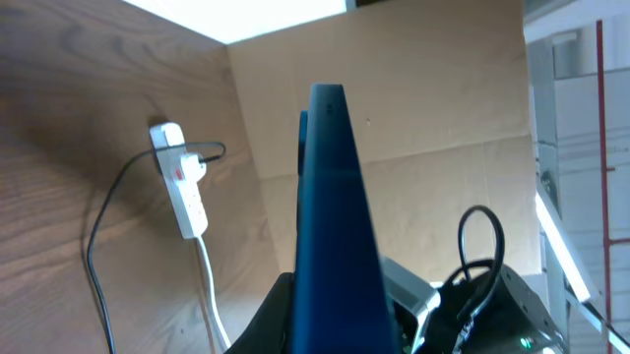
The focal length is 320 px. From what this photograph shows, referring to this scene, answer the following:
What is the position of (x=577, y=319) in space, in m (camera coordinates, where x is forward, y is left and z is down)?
(3.140, -2.575, 1.410)

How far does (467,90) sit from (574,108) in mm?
2568

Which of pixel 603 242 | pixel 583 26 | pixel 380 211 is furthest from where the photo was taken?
pixel 603 242

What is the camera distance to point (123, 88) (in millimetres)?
488

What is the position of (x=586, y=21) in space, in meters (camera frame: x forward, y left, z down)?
(2.301, -1.949, -1.134)

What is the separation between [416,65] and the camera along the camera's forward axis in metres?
0.823

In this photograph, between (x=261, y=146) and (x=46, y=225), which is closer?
(x=46, y=225)

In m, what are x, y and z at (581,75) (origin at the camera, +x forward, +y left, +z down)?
(2.580, -2.149, -0.832)

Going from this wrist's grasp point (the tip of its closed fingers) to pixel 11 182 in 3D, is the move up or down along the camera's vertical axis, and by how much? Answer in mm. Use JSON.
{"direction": "up", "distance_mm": 28}

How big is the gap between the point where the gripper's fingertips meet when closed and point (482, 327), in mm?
194

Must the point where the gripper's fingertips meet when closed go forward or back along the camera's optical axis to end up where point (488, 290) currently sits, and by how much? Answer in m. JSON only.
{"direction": "forward", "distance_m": 0.128}

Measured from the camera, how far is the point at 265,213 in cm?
100.9

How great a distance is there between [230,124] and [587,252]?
349.2 cm

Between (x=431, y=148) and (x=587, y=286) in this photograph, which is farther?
(x=587, y=286)

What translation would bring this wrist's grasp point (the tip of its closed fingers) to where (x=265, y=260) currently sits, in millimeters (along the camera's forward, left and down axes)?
(851, 154, 212)

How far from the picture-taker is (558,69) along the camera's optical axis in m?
2.620

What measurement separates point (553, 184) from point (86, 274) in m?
3.500

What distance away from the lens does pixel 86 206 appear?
1.290 feet

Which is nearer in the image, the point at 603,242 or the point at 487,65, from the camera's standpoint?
the point at 487,65

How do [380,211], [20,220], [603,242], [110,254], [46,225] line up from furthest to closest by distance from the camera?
1. [603,242]
2. [380,211]
3. [110,254]
4. [46,225]
5. [20,220]

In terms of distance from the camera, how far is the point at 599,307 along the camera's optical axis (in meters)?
3.002

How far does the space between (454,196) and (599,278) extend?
3.155 metres

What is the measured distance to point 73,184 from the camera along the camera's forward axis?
38.0cm

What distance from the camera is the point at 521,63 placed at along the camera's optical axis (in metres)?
0.781

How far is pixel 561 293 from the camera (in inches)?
127.78

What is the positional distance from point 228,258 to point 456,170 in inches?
24.99

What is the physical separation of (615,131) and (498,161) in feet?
8.806
